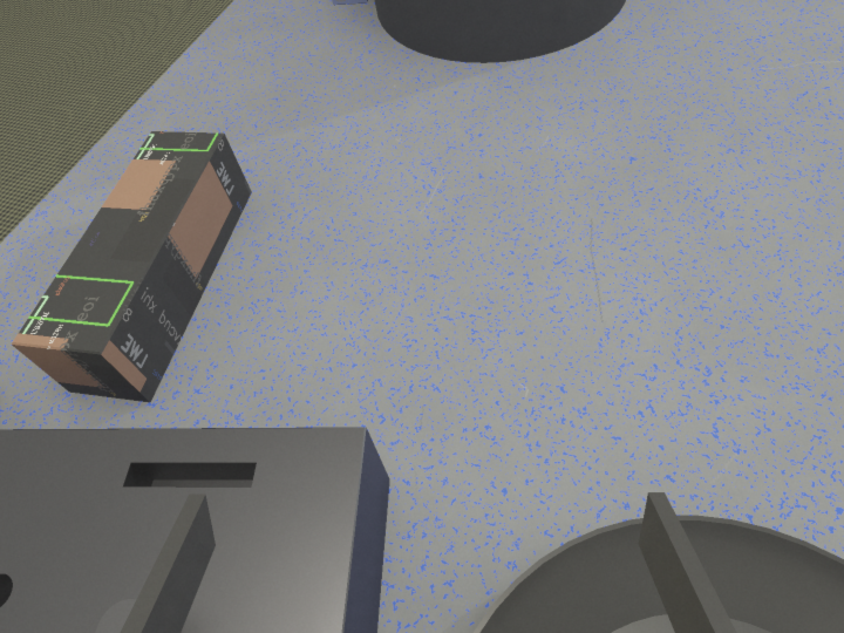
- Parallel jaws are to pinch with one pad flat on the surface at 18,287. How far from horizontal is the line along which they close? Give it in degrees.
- 90°
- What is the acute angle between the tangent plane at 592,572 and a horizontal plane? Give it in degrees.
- 24°
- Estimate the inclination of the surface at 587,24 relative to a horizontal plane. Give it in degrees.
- 89°
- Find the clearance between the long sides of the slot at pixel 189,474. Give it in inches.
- 0.4 in
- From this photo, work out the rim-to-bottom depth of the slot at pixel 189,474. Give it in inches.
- 0.7 in
